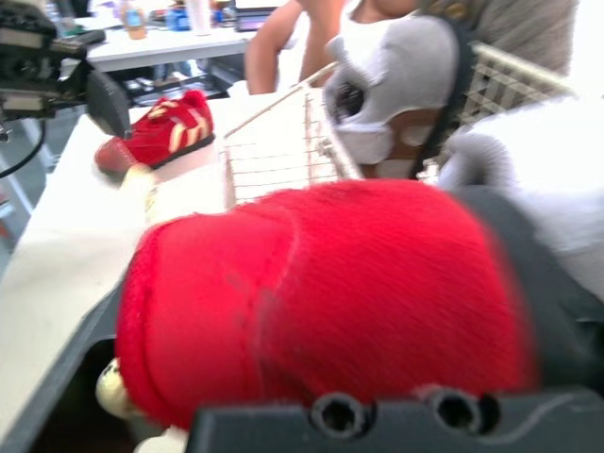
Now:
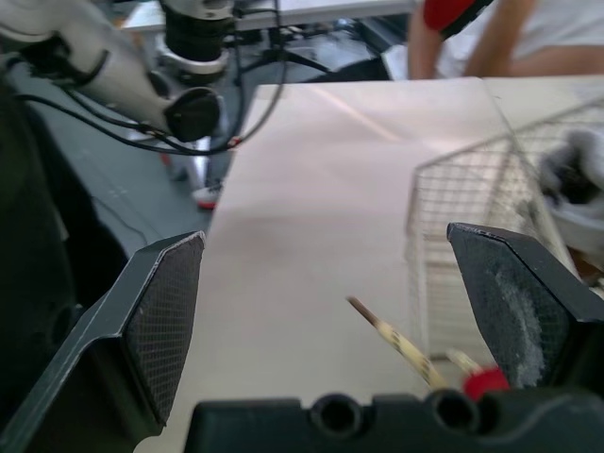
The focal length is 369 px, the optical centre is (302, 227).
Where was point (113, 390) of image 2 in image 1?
on the gripper
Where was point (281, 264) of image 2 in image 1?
[99, 285]
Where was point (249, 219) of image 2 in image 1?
[60, 246]
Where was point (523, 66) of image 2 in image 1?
hidden
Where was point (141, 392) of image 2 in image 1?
on the gripper
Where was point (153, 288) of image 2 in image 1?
on the gripper
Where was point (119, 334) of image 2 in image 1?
on the gripper
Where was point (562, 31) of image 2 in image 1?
hidden
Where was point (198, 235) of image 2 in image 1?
moved
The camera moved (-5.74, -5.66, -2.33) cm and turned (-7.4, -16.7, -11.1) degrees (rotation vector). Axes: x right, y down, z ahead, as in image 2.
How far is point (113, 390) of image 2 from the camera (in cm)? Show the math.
Match in image 1: it moves with the camera, so can't triangulate
Depth ~ 6.1 cm
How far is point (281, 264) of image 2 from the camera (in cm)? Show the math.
Match in image 1: (99, 285)
Lens distortion: small
Without the rotation = (99, 285) rotated by (7.4, 16.7, 11.1) degrees = (221, 207)
Shift in x = 221 - 281 = -60 px
Pixels from centre = 221 - 302 = -81 px
Depth = (focal length * move right - pixels from centre * move ahead) / shift = (369 * (-5.74) - (-81) * (-2.33)) / (-60) = (-2118.06 - 188.73) / (-60) = -2306.79 / (-60) = 38.4 cm
